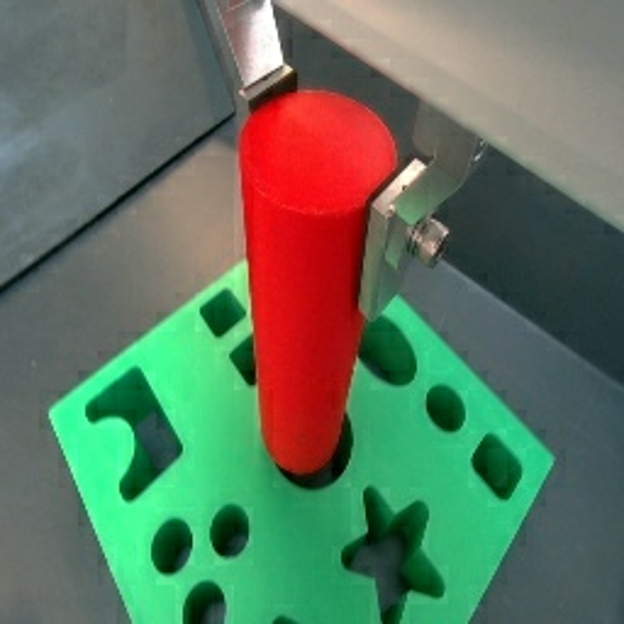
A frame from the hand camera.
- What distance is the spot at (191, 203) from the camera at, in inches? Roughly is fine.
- approximately 16 in
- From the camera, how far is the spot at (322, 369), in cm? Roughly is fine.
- approximately 15 cm
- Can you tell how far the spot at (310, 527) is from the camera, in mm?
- approximately 214 mm
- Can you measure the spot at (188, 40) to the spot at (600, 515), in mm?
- approximately 532 mm
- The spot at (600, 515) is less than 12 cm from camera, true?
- no
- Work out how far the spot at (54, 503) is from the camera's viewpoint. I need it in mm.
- approximately 260 mm
